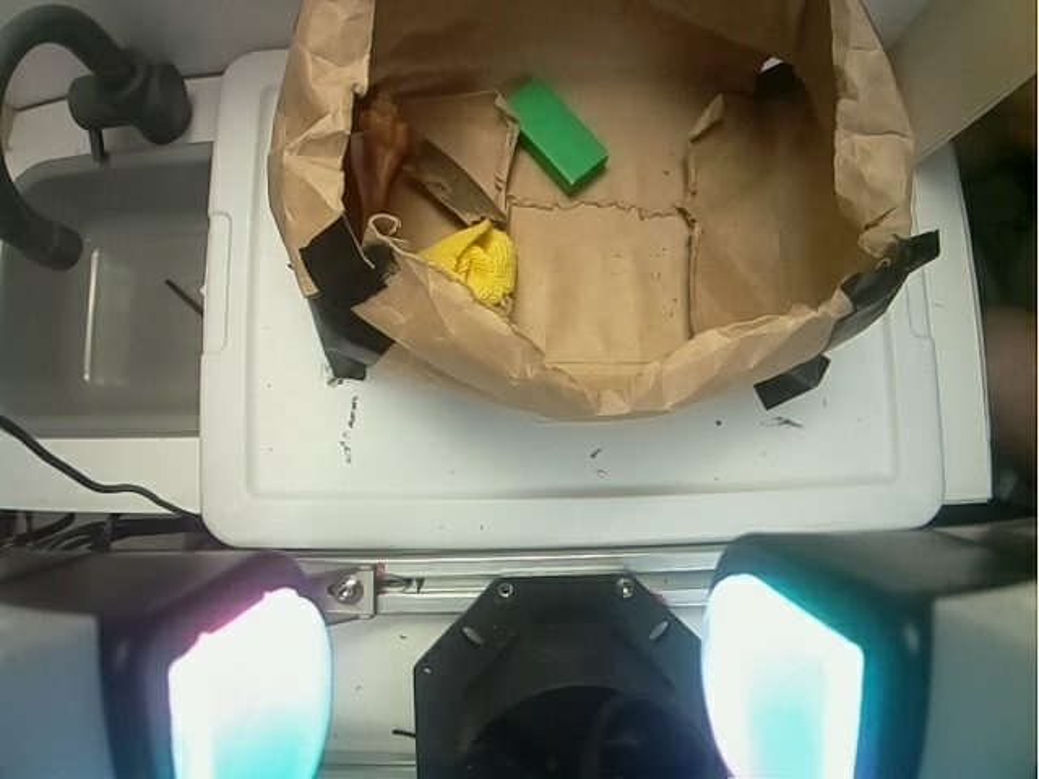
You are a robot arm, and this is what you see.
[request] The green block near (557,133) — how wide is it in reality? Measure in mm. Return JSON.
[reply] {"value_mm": 34}
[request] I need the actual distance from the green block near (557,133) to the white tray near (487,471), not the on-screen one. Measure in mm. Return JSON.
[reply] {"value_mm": 193}
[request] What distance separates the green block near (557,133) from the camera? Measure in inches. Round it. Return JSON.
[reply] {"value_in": 12}
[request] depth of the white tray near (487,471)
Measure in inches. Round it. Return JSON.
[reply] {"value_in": 12}
